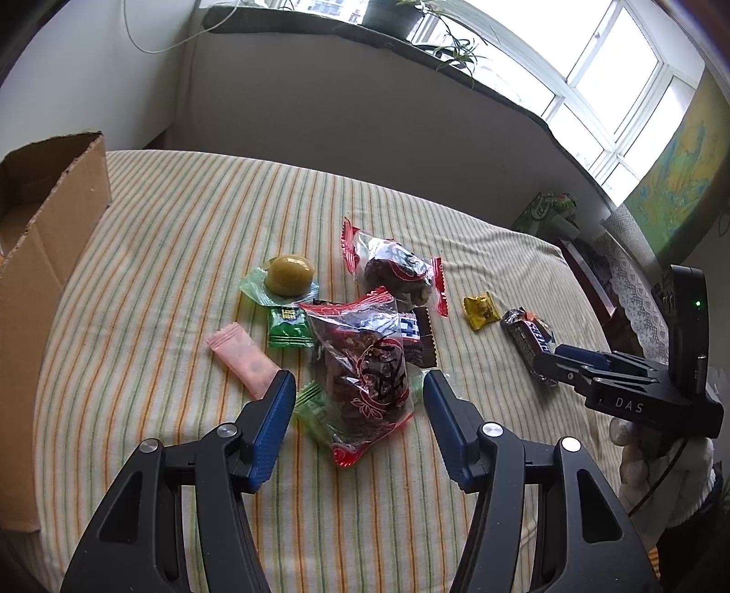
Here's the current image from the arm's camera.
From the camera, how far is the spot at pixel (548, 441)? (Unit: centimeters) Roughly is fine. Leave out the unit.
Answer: 17
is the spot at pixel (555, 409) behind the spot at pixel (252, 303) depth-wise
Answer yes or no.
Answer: yes
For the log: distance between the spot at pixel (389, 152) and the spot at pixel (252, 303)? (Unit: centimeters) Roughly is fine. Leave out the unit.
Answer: 63
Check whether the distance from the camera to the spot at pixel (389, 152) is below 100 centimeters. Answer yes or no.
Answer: yes
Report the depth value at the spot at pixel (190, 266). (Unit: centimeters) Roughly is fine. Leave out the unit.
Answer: 15
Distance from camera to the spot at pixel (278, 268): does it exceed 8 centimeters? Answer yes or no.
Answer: yes
